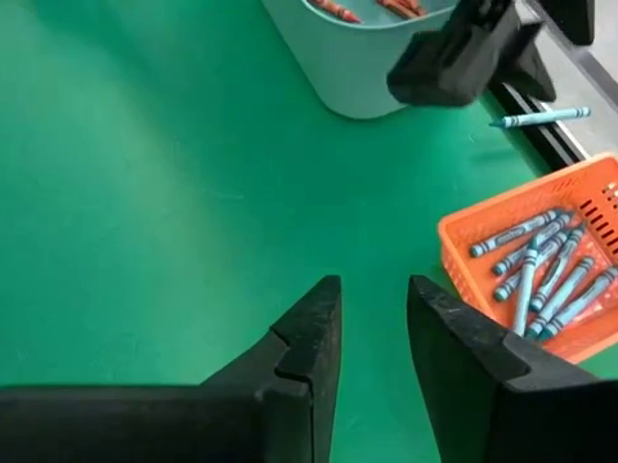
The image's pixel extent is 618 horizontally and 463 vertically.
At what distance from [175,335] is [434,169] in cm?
24.3

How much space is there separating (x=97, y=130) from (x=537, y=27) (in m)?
0.350

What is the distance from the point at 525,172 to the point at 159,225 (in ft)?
1.013

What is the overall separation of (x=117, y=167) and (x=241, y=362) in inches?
13.45

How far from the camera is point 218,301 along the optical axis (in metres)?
0.314

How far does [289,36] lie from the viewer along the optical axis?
38.1cm

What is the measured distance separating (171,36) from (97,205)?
191 mm

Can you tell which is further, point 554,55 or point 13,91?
point 554,55

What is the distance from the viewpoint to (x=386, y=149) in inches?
14.28

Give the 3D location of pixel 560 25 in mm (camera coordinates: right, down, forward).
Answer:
(163, -134, 257)

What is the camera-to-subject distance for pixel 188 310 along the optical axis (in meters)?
0.312

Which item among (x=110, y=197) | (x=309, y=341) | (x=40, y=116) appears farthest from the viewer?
(x=40, y=116)

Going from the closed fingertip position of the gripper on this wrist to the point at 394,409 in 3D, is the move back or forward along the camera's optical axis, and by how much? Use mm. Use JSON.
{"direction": "forward", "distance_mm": 171}

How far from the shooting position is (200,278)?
32.2 centimetres

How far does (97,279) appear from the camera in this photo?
1.064 feet

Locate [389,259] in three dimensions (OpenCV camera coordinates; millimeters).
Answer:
(63, 21, 323)

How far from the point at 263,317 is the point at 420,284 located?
0.223m

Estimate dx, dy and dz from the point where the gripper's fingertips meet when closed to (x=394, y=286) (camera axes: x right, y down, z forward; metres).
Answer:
(0.046, 0.023, 0.206)

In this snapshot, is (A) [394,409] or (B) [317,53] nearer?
(A) [394,409]

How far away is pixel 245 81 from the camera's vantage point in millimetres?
398

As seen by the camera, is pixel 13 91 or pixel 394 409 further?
pixel 13 91

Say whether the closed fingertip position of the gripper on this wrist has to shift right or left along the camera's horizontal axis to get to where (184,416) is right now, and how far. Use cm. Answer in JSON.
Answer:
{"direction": "left", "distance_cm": 2.9}

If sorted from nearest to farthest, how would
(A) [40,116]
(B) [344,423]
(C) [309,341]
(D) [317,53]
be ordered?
(C) [309,341] < (B) [344,423] < (D) [317,53] < (A) [40,116]

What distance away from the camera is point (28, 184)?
36.0 centimetres

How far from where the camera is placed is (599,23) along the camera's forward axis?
1.564 meters

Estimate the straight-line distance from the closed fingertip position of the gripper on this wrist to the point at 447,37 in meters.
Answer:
0.150

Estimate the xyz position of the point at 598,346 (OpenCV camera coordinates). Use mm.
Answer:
(170, 68, 233)
